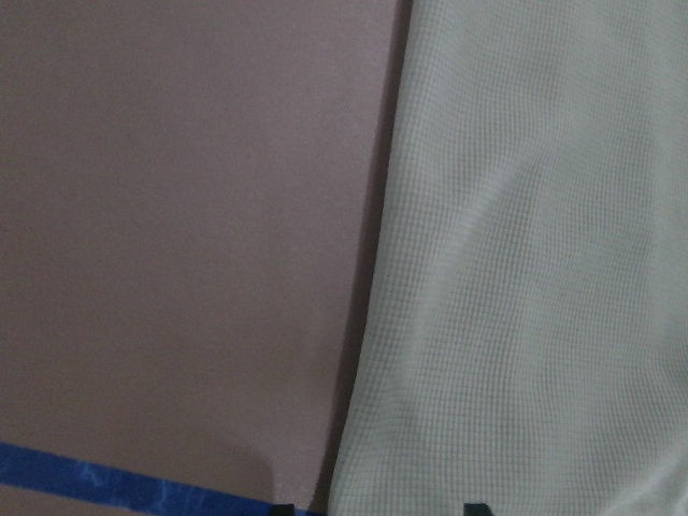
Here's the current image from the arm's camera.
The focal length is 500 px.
Depth reading at the spot at pixel x=352, y=205?
Answer: Approximately 0.170 metres.
Depth reading at the spot at pixel x=218, y=446?
Answer: Approximately 0.151 metres.
Depth reading at the spot at pixel x=248, y=388?
Answer: Approximately 0.155 metres.
Depth reading at the spot at pixel x=477, y=26?
Answer: Approximately 0.188 metres.
Depth reading at the spot at pixel x=395, y=327?
Answer: Approximately 0.166 metres.
Depth reading at the spot at pixel x=305, y=366?
Answer: Approximately 0.162 metres.
Can you tell how far the spot at pixel x=453, y=168 is from the camera?
Answer: Maybe 0.179 metres.
